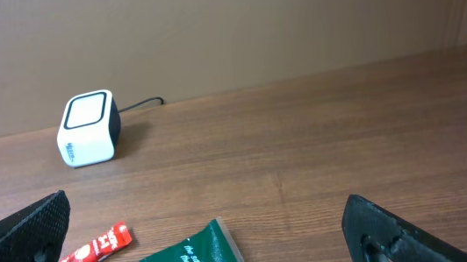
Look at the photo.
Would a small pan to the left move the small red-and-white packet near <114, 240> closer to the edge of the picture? no
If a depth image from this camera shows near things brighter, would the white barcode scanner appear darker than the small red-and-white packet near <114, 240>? yes
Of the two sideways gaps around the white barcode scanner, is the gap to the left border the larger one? no
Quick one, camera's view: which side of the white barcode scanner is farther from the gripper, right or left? left
